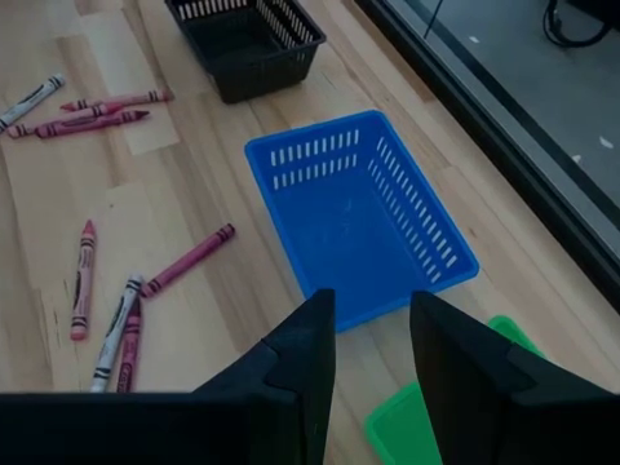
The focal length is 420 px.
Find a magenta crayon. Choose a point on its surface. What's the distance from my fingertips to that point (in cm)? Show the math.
Where the fingertips would meet: at (377, 307), depth ≈ 10.9 cm
Magenta crayon: at (222, 234), depth ≈ 32.3 cm
Ahead = object depth − fingertip depth = 32.3 − 10.9 = 21.4 cm
Right of the fingertips ≈ -9.8 cm
Down from the fingertips ≈ -1.9 cm
Total distance = √(ahead² + right² + down²) = √(21.4² + (-9.8)² + (-1.9)²) = 23.6 cm
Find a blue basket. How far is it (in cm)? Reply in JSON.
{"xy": [368, 234], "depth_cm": 34.1}
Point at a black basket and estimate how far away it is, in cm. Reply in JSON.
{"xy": [253, 38], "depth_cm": 44.7}
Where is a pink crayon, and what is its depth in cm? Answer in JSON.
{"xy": [91, 123], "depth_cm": 36.4}
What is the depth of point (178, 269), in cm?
30.6
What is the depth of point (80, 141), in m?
0.36
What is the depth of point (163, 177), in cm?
34.9
